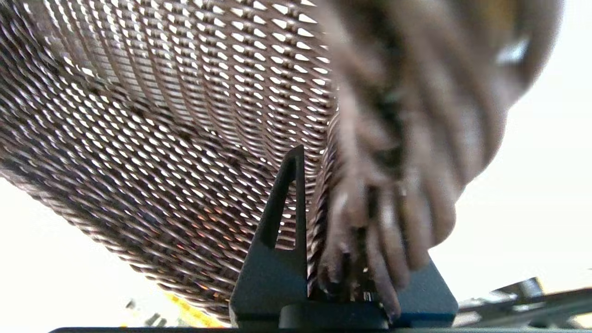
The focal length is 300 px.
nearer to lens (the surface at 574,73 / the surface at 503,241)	surface at 574,73
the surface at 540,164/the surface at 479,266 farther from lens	surface at 479,266
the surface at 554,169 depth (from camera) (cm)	25.6
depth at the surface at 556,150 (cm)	24.8
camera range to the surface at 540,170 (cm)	26.1
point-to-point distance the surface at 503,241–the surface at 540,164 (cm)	9.7
